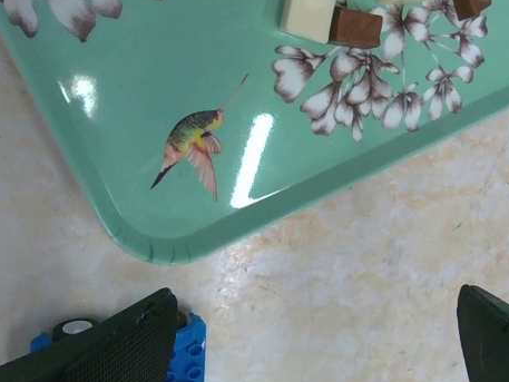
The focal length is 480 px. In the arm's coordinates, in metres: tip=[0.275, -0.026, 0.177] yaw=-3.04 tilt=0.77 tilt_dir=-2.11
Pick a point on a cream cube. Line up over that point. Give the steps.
Cream cube: pixel (311, 2)
Where the gripper would land: (180, 204)
Offset right in the image ≈ 0.074 m
Offset up in the image ≈ 0.111 m
Image right, in the arm's axes = (cos(yaw), sin(yaw)) = (cos(-3.04), sin(-3.04)) = (-0.995, -0.101)
Image up, in the arm's axes = (-sin(yaw), cos(yaw)) = (0.101, -0.995)
Move = offset right × image right + offset up × image up = 0.074 × (-0.995, -0.101) + 0.111 × (0.101, -0.995) = (-0.062, -0.118) m
Target = tip + move = (0.275, -0.026) + (-0.062, -0.118) = (0.213, -0.144) m
Length of the move = √((-0.062)² + (-0.118)²) = 0.133 m
Lined up before the move (within 0.02 m)? 0.133 ≥ 0.02, so no
